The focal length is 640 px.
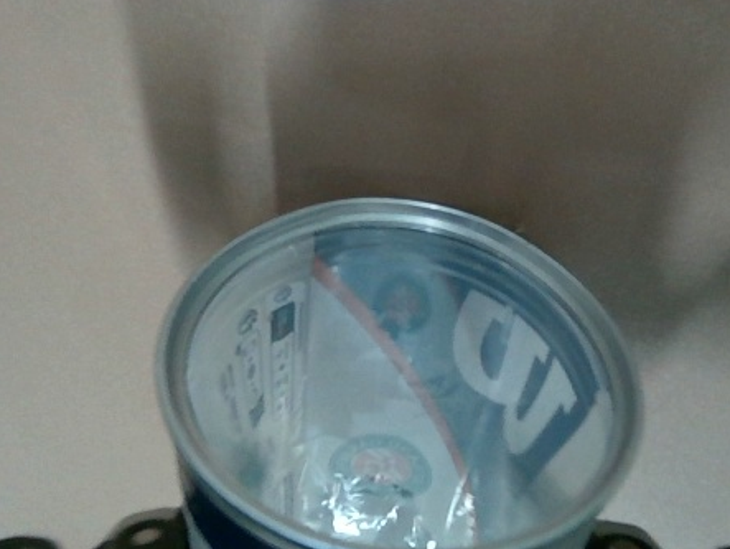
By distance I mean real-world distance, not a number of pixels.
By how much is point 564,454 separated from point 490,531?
3.3cm

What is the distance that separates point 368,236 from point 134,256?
2.44 inches

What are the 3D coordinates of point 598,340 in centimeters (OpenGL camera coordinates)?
(4.5, -1.3, -12.0)

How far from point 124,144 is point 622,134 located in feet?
0.327

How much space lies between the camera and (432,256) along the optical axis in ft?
0.423

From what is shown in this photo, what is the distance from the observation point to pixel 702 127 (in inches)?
4.20

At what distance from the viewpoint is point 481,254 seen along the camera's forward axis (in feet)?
0.414

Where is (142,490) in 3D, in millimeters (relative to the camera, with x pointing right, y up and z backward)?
(-74, -73, -224)

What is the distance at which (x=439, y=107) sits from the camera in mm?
116

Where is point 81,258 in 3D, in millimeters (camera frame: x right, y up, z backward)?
(-68, 4, -160)

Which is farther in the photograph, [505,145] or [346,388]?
[346,388]

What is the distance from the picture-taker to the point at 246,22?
0.376 ft

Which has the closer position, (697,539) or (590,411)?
(590,411)

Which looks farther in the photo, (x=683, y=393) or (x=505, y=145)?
(x=683, y=393)

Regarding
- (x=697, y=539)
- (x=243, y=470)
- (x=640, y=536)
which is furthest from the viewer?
(x=697, y=539)

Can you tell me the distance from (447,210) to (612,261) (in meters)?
0.036

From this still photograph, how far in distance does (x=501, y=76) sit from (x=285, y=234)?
0.166 ft

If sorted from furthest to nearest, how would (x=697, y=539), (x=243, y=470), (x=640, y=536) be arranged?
(x=697, y=539)
(x=243, y=470)
(x=640, y=536)

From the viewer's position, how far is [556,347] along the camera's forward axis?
0.126 metres

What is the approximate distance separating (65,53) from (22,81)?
0.013m

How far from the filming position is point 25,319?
7.08 inches

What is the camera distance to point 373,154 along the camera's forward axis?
0.411 ft

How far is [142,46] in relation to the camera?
122 mm
